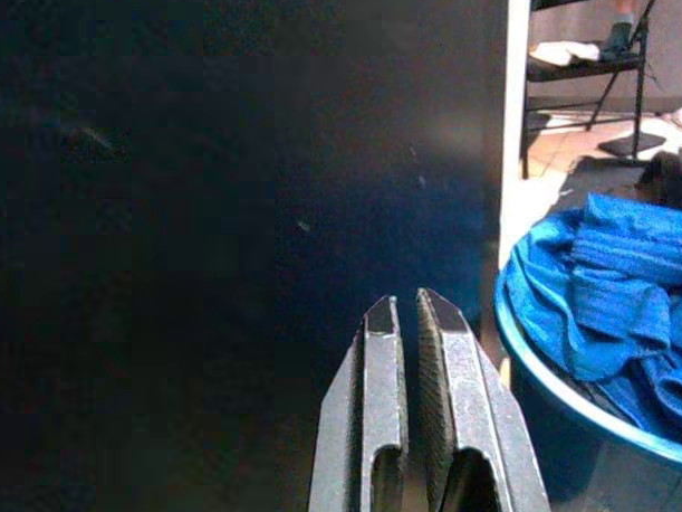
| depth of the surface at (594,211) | 408 millimetres |
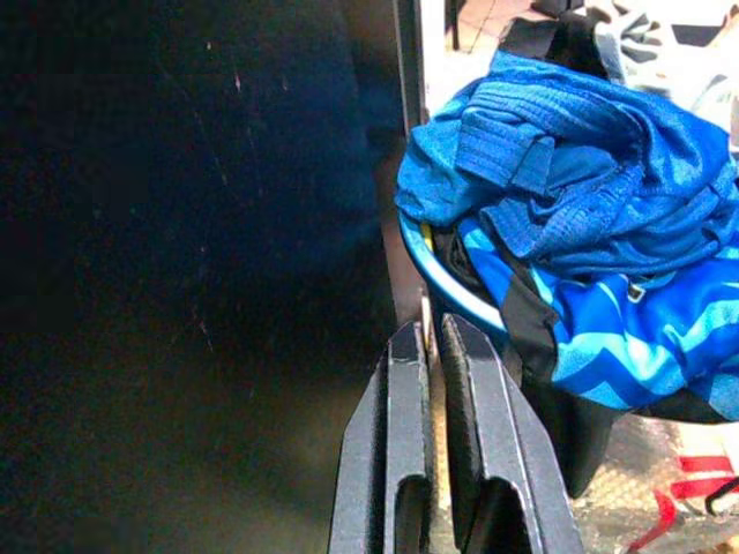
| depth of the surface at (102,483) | 147 millimetres |
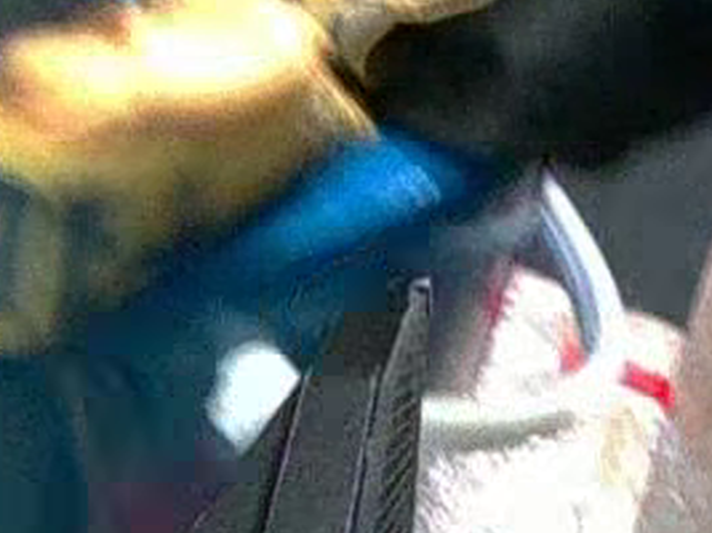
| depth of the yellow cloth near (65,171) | 125 millimetres |
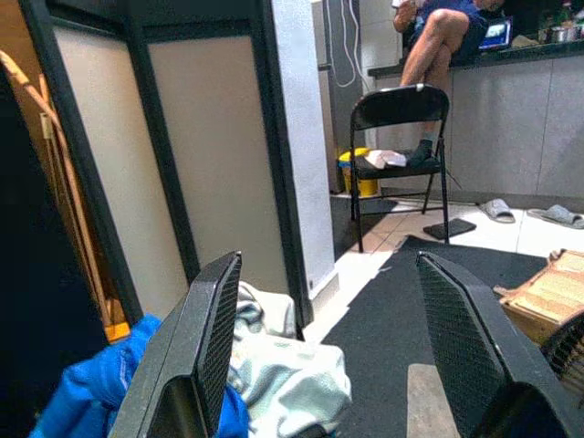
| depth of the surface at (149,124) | 922 millimetres |
